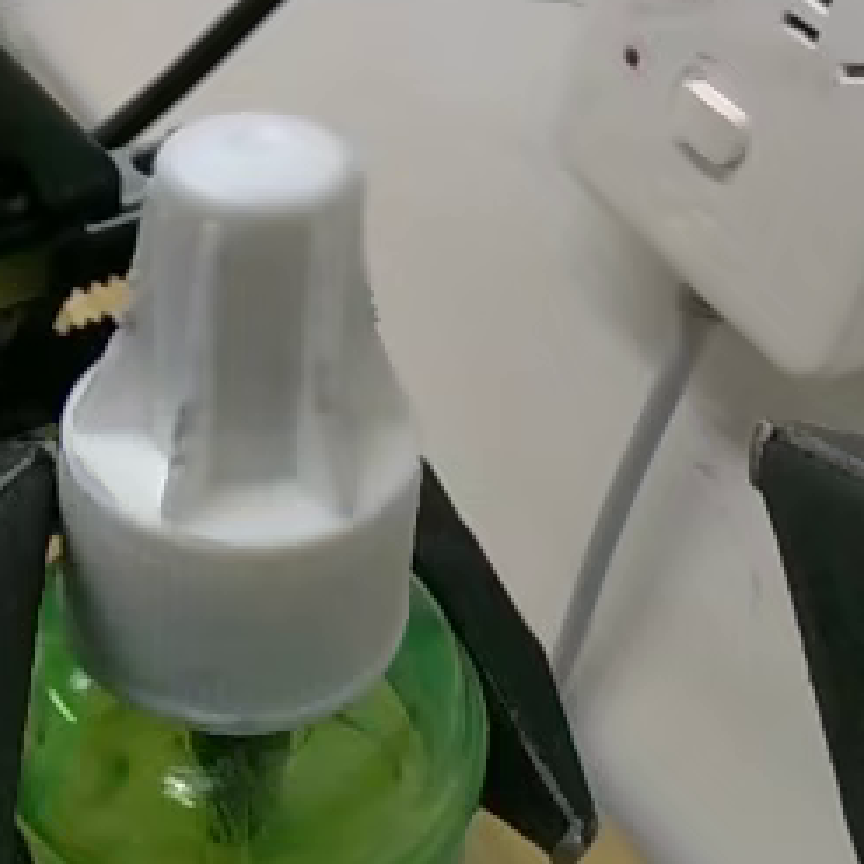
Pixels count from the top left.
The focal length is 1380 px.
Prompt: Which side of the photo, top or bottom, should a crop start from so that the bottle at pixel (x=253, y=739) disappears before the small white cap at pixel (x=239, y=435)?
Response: Bottom.

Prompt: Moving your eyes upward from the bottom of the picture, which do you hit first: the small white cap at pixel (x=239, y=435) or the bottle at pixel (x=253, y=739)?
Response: The bottle.

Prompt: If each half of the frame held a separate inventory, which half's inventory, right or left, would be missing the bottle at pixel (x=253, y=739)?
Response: Right.

